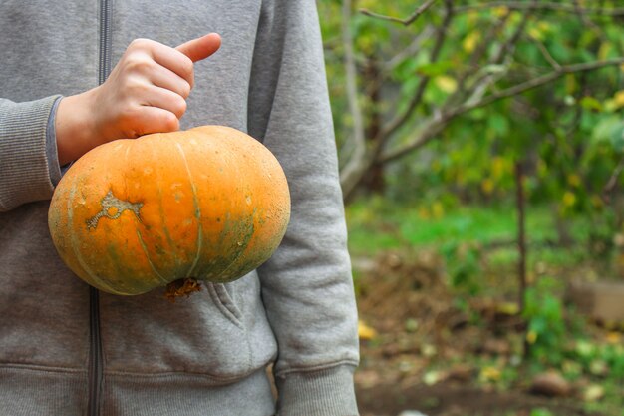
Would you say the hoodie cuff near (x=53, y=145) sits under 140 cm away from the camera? Yes
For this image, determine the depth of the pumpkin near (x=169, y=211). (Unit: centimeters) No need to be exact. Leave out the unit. 104
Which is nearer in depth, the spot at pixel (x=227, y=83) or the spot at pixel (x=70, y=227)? spot at pixel (x=70, y=227)
